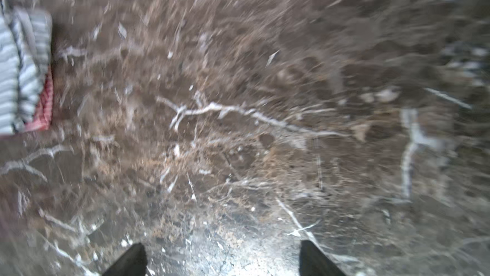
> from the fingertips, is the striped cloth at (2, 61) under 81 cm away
yes
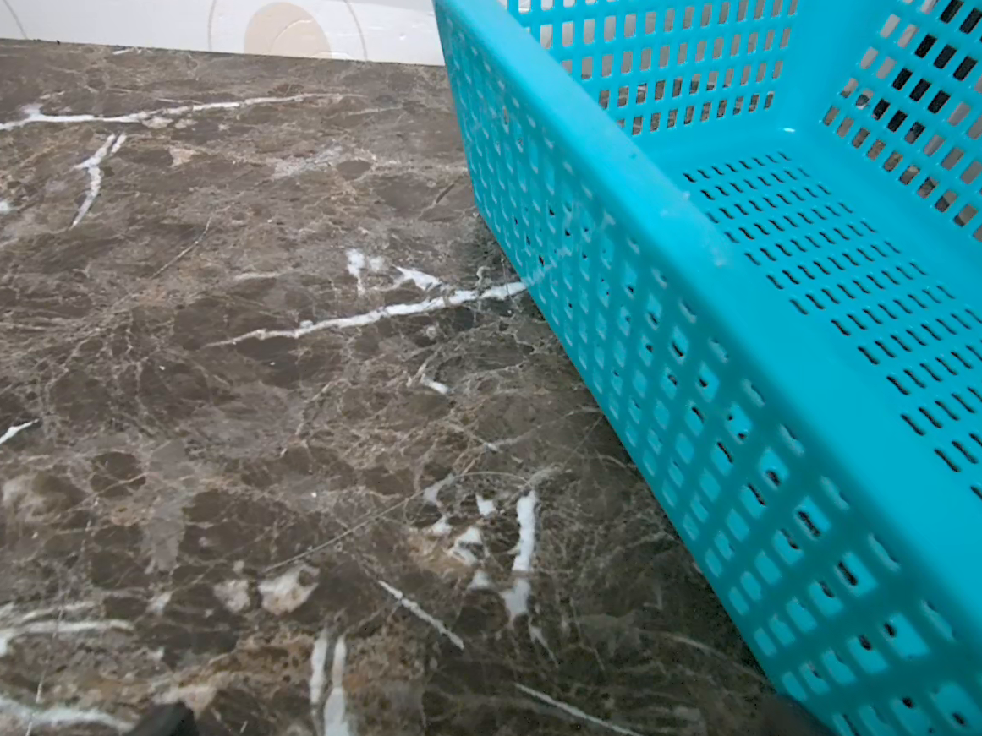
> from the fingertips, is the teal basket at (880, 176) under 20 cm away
no
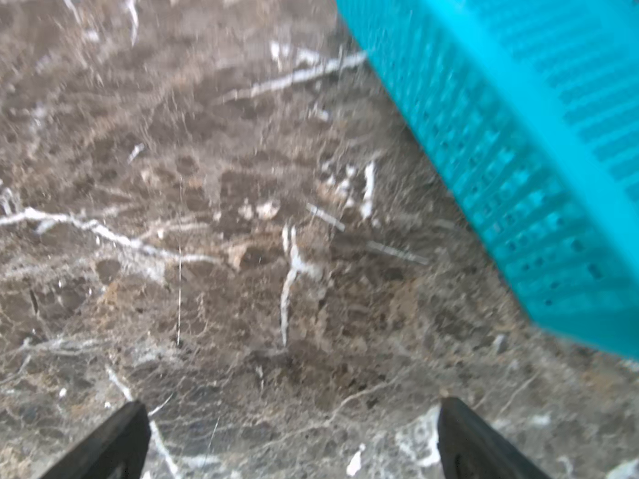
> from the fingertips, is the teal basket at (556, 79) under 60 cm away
yes
